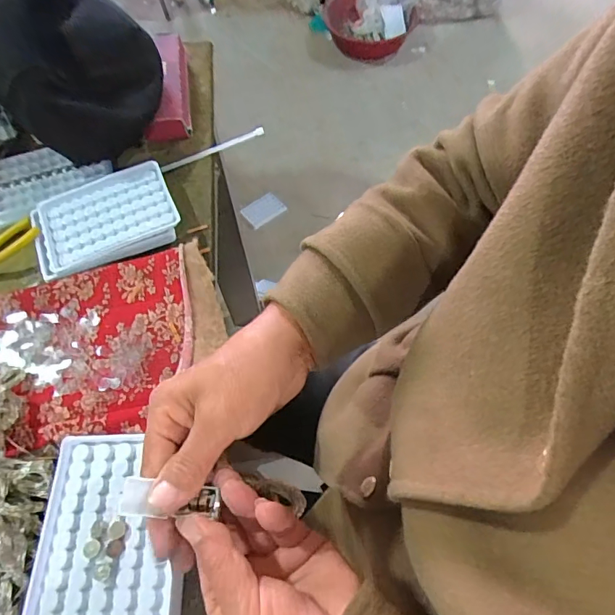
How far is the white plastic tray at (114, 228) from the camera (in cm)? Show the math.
Edge pixels: (34, 245), (172, 199)
Actual span ≈ 14.7 cm
Apparent span = √((172 − 34)² + (245 − 199)²) = 145 px
Focal length ≈ 440 px
Depth = focal length × actual span / apparent span = 440 × 14.7 / 145 = 44.6 cm
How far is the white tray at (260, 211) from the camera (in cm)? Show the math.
Edge pixels: (246, 221), (280, 199)
Actual span ≈ 12.3 cm
Apparent span = √((280 − 246)² + (221 − 199)²) = 40 px
Depth = focal length × actual span / apparent span = 440 × 12.3 / 40 = 135.3 cm
